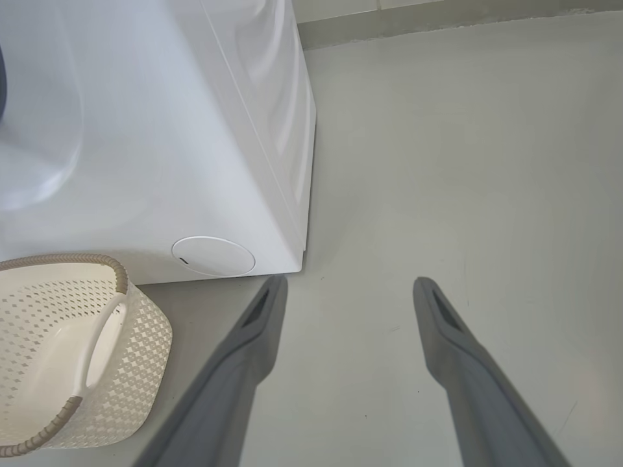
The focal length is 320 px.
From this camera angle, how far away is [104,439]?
34.6 cm

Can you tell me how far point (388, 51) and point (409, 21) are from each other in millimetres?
93

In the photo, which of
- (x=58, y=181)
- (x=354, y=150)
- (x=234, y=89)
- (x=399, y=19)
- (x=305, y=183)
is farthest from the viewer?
(x=399, y=19)

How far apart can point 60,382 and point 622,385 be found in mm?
713

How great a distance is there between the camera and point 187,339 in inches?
18.18

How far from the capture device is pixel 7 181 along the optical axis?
35.3 cm

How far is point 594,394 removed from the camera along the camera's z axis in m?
0.294

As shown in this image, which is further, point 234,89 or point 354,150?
point 354,150

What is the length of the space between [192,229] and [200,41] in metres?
0.212

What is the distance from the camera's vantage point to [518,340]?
344 millimetres

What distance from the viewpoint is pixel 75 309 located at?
50.7 cm

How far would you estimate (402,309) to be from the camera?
0.402 m

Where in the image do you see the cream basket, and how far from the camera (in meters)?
[139, 349], 0.384 meters

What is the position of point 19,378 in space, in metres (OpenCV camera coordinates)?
(-0.422, 0.210, 0.475)

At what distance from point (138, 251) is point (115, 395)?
6.77 inches

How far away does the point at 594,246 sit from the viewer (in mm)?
379

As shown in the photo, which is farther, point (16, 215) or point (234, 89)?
point (16, 215)

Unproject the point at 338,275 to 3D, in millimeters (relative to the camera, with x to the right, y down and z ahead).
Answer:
(41, 62, 457)
